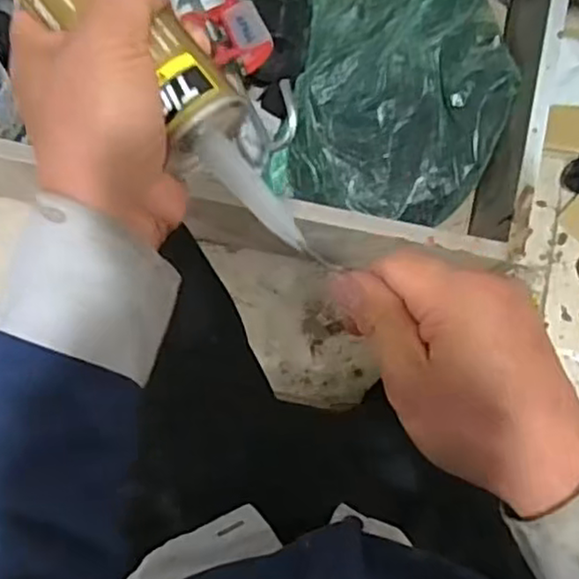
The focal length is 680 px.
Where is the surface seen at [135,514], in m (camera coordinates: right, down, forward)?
(-0.107, 0.156, 0.450)

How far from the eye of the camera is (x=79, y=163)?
273 mm

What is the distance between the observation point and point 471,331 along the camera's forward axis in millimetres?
276

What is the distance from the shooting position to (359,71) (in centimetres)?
75.2

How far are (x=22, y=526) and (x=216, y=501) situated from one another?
0.776ft

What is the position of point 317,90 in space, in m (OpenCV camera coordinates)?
(0.027, -0.199, 0.744)

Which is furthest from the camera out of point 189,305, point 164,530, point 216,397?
point 189,305

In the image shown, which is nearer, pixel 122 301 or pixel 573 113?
pixel 122 301

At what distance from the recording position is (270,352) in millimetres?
799

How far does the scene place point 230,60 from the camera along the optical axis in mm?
643

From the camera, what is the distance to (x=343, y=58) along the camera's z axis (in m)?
0.743

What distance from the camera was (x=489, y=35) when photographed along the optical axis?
31.84 inches

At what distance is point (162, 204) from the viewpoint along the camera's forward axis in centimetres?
30.6

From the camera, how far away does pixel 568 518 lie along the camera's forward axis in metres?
0.262

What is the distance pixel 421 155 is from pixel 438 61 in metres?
0.101

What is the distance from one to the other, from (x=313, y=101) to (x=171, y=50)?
45.7 centimetres

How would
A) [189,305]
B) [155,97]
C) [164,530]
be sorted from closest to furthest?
[155,97]
[164,530]
[189,305]

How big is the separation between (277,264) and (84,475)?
571 millimetres

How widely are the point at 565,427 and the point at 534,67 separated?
1.846 feet

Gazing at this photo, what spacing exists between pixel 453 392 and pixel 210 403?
0.865 ft

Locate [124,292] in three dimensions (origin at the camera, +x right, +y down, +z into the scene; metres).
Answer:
(-0.069, 0.002, 0.285)

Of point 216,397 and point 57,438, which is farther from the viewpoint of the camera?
point 216,397

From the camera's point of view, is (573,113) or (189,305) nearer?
(189,305)
